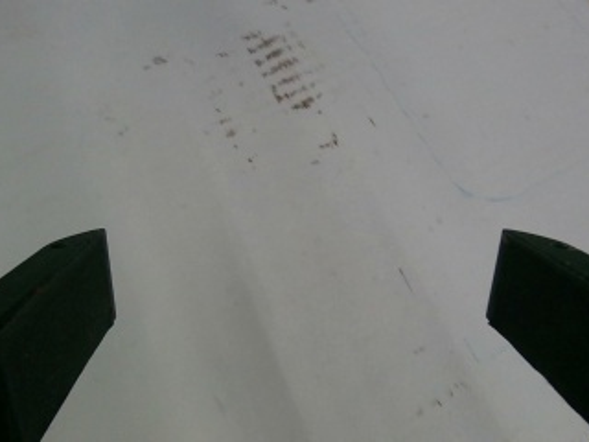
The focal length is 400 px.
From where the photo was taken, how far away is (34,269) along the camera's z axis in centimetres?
7.1

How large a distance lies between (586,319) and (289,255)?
0.547 ft

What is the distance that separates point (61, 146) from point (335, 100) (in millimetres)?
178

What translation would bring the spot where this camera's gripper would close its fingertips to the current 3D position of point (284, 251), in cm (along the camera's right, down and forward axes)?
(-0.6, 1.1, 12.0)

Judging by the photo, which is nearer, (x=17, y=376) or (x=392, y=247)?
(x=17, y=376)

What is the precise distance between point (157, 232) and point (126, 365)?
0.07m

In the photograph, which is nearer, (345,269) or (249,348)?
(249,348)

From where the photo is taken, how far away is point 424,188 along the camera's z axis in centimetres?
26.0

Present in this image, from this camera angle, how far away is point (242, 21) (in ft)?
0.94

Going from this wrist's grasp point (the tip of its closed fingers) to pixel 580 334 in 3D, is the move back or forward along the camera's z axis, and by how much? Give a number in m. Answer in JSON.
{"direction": "back", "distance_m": 0.037}

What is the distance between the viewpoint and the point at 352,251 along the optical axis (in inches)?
9.37

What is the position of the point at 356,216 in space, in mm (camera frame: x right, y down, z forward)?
(37, -3, 246)

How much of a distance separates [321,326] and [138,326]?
0.10 meters

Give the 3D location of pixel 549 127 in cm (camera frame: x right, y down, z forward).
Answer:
(17.7, -6.5, 29.1)

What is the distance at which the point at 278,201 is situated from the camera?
9.53 inches

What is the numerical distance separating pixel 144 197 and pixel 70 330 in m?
0.17

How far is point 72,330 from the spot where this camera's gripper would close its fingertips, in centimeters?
6.0

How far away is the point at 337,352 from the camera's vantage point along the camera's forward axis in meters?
0.22

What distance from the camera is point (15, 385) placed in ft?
0.19

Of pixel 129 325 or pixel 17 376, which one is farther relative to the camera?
pixel 129 325

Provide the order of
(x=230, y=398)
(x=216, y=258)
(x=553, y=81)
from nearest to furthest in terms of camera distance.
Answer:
(x=230, y=398)
(x=216, y=258)
(x=553, y=81)

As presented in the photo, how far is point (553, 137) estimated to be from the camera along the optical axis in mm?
288

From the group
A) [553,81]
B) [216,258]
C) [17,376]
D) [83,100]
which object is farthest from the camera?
[553,81]

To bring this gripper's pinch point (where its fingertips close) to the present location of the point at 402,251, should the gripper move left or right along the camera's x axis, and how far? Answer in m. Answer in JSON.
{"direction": "right", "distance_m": 0.063}

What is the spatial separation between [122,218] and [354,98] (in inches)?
6.69

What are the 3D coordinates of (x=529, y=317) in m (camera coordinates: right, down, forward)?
(0.049, 0.020, 0.087)

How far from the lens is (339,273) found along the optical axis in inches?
9.16
